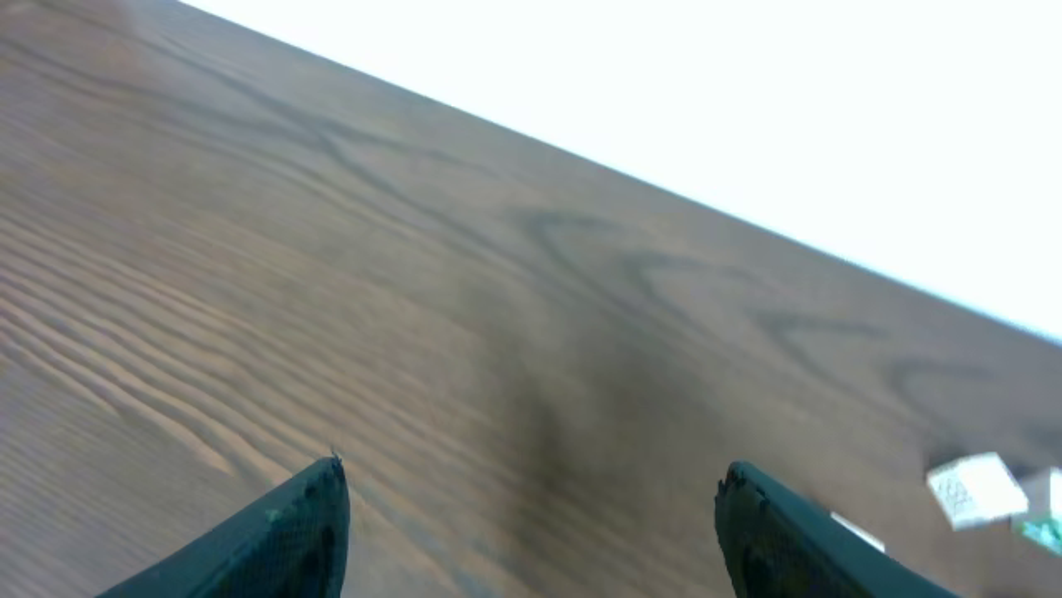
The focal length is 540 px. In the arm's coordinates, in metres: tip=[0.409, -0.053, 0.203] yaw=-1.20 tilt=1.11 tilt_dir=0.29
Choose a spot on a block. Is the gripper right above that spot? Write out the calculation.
Block: at (979, 492)
Spot straight below the gripper: below the picture
Gap right in the picture ≈ 0.293 m
Gap up in the picture ≈ 0.069 m
Picture right, in the arm's axes = (cos(yaw), sin(yaw)) = (cos(-1.20), sin(-1.20)) = (0.362, -0.932)
Picture up, in the arm's axes = (-sin(yaw), cos(yaw)) = (0.932, 0.362)
Move = gap right × picture right + gap up × picture up = 0.293 × (0.362, -0.932) + 0.069 × (0.932, 0.362) = (0.170, -0.248) m
Target = tip + move = (0.409, -0.053) + (0.170, -0.248) = (0.579, -0.301) m
Distance to move = √(0.170² + (-0.248)²) = 0.301 m
Lined up (within 0.02 m)? 0.301 ≥ 0.02, so no
